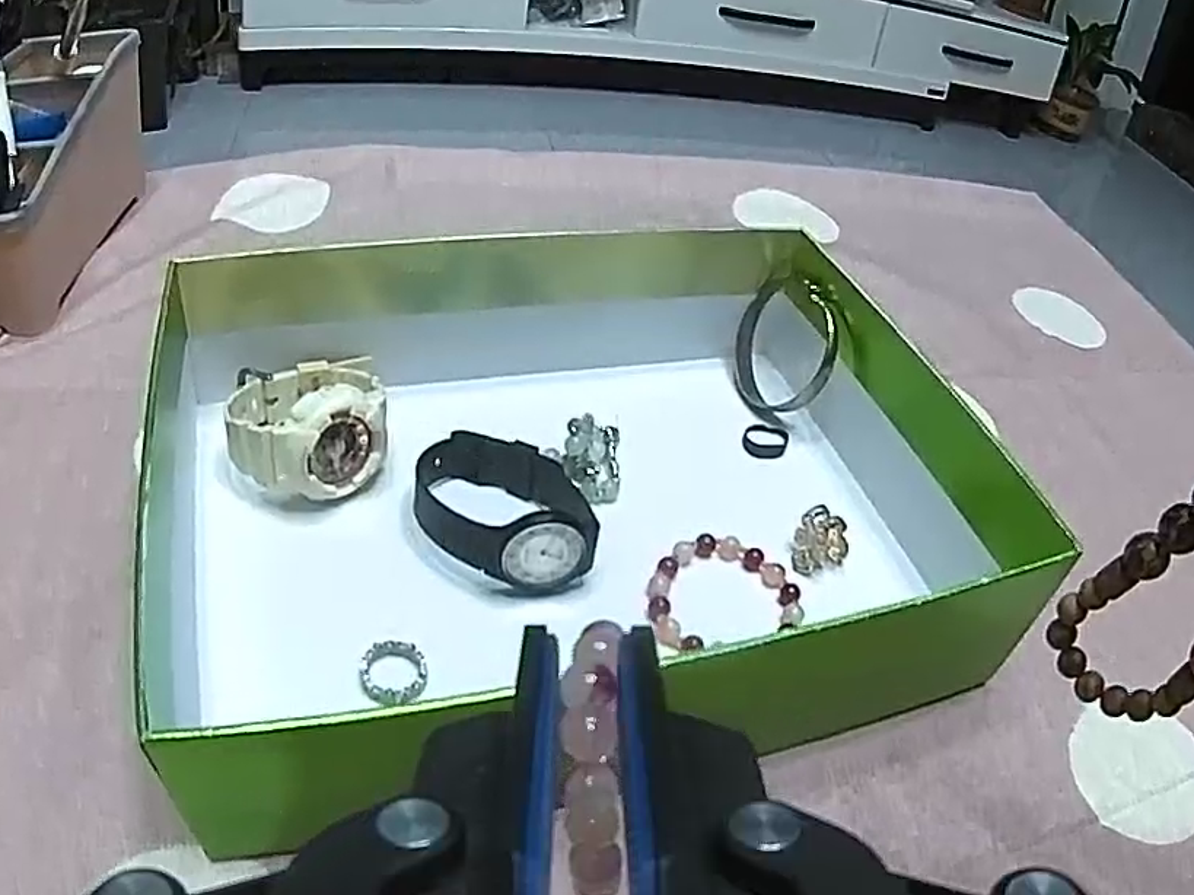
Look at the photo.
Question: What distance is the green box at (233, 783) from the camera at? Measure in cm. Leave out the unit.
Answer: 19.0

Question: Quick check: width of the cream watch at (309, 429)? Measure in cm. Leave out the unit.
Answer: 6.2

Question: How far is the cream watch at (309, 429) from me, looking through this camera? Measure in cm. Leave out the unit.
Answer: 30.3

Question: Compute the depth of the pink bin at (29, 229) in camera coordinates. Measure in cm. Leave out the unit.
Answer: 35.2

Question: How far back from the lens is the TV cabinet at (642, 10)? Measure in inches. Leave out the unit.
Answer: 70.0

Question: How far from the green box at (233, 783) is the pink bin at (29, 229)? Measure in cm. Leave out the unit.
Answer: 29.4

